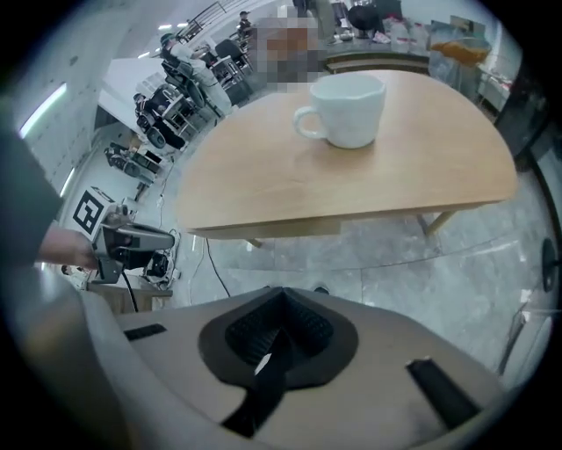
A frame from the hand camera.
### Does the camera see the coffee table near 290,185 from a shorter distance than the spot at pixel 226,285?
yes

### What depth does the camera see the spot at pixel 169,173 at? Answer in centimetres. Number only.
213.9

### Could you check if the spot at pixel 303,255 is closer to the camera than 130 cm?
yes

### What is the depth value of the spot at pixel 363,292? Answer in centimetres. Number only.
48.2

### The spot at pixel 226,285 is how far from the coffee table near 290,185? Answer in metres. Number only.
0.830

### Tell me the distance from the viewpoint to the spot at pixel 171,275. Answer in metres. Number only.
1.027

